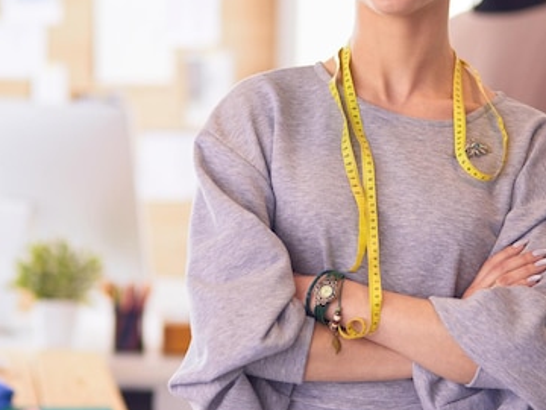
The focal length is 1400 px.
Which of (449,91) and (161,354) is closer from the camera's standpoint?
(449,91)

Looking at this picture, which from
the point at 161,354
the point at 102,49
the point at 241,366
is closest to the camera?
the point at 241,366

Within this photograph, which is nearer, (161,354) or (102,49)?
(161,354)

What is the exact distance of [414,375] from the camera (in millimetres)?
1464

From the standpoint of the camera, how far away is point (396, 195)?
58.4 inches

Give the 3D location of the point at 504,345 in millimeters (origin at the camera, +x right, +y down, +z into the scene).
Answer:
(233, 142, 1421)

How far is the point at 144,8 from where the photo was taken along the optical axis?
17.8 ft

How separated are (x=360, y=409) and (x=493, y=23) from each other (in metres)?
2.00

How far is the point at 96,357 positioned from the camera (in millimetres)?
2953

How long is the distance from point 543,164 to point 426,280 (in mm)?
189

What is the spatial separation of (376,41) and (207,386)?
42 cm

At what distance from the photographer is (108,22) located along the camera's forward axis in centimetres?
536

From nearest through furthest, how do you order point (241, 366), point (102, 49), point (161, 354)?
point (241, 366), point (161, 354), point (102, 49)

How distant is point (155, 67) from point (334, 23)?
2.34ft

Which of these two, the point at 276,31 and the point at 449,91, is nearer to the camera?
the point at 449,91

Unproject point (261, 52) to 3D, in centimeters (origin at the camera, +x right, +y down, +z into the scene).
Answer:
(-5, -60, 555)

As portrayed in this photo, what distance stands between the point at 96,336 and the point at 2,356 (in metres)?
0.45

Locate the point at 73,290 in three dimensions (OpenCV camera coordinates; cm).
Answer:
(-45, 20, 316)

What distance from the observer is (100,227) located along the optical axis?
3254 mm

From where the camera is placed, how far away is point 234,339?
141cm

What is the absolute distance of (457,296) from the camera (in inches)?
59.5

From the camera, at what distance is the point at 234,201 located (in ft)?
4.83

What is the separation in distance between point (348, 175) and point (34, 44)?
3.96m
